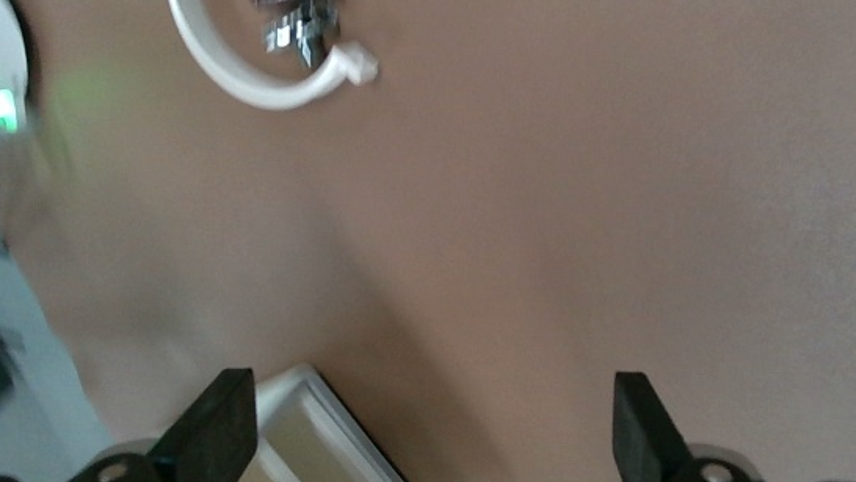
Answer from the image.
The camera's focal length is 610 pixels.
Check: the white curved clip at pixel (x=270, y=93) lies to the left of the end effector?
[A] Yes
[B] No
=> A
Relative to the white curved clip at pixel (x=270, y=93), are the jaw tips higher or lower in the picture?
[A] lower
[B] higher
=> A
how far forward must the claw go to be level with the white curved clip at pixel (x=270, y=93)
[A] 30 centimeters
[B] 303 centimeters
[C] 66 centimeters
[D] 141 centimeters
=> A
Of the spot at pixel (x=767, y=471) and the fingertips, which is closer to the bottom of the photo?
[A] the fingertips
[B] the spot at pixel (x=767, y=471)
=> B
